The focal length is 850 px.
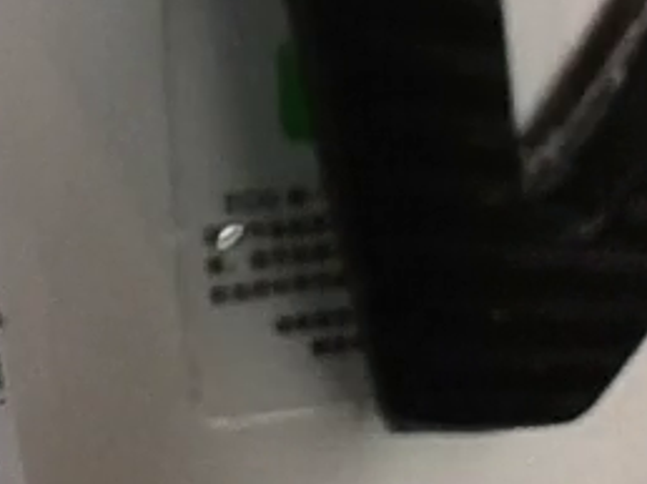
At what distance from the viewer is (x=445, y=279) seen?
0.05m

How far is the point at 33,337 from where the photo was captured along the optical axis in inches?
2.23

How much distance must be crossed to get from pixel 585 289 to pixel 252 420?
0.02 m

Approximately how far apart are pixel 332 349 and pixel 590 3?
28mm

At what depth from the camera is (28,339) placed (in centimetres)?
5.7

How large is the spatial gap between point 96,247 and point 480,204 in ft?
0.08

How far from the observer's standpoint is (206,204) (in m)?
0.05

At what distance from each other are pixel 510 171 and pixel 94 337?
0.03 meters

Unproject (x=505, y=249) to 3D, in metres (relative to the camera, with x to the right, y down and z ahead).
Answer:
(0.010, 0.000, 0.047)

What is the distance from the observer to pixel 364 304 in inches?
1.88

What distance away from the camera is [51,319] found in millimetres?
56

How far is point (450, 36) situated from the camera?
0.04m

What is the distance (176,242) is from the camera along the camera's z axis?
0.05m

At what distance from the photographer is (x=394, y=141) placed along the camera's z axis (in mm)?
43

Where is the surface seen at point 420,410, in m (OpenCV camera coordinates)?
(0.006, 0.010, 0.050)

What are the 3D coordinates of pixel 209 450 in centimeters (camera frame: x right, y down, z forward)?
(-0.8, 1.5, 5.8)

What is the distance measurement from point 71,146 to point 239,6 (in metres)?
0.01
